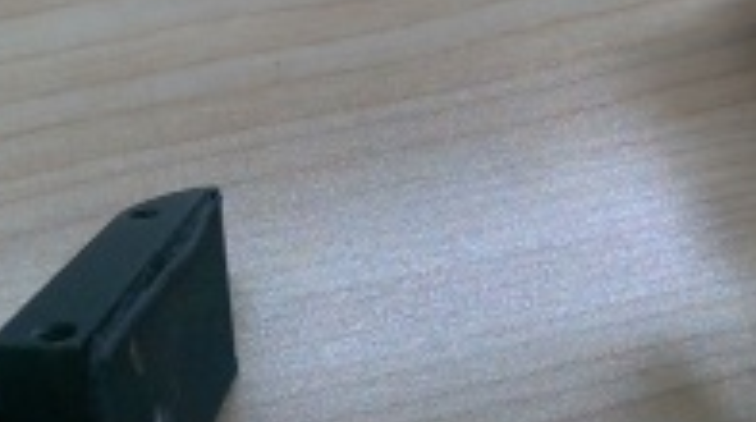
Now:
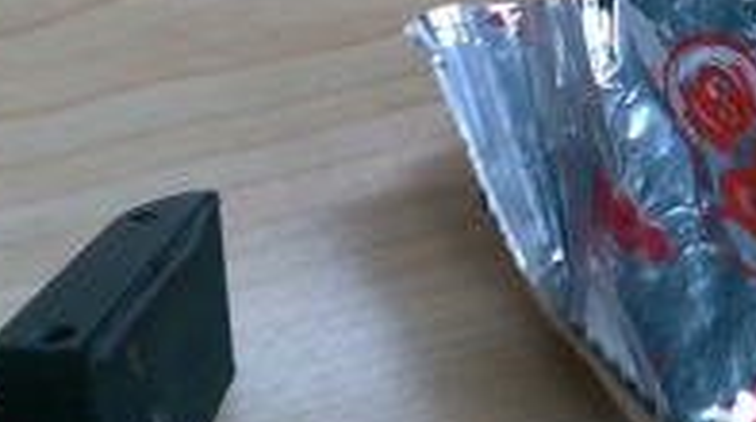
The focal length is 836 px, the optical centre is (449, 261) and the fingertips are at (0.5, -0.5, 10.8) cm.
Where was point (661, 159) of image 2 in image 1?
out of view
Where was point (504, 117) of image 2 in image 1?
out of view
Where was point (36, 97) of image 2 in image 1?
out of view
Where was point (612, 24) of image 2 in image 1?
out of view
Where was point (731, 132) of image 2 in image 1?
out of view
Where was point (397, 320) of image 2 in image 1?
[695, 155]
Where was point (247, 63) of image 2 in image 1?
out of view
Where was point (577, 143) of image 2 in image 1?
out of view
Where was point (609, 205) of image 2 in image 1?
out of view
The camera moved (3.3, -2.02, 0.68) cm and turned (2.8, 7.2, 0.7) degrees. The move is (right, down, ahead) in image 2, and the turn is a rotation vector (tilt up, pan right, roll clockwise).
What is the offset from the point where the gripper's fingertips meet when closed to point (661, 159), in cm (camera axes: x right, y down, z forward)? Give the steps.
Same point in image 1: out of view, so can't triangulate
Depth by eye: about 14.5 cm
Right of the camera = (x - centre x) * depth / focal length = (661 - 449) * 14.5 / 836 = 3.7 cm
Down from the camera = (y - centre y) * depth / focal length = (159 - 261) * 14.5 / 836 = -1.8 cm
Offset = (right, down, depth) - fingertips = (3.7, -1.8, 14.5) - (0.5, -0.5, 10.8) = (3.2, -1.3, 3.7) cm
Between the fingers? no
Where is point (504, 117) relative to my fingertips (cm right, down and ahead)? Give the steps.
Same point in image 1: out of view, so can't triangulate
Depth by eye: about 11.4 cm
Right of the camera = (x - centre x) * depth / focal length = (504 - 449) * 11.4 / 836 = 0.8 cm
Down from the camera = (y - centre y) * depth / focal length = (117 - 261) * 11.4 / 836 = -2.0 cm
Offset = (right, down, depth) - fingertips = (0.8, -2.0, 11.4) - (0.5, -0.5, 10.8) = (0.3, -1.5, 0.6) cm
Between the fingers? maybe
